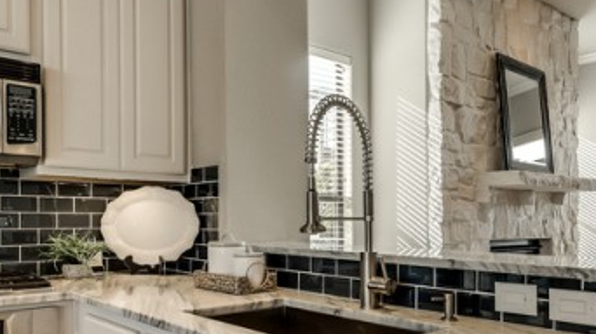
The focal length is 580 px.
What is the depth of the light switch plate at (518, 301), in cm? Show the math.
Endpoints: (493, 299), (537, 299)
Physical size ≈ 10.6 cm
Size in the image = 537 - 493 = 44 px
Depth = focal length × physical size / size in the image = 580 × 10.6 / 44 = 139.7 cm
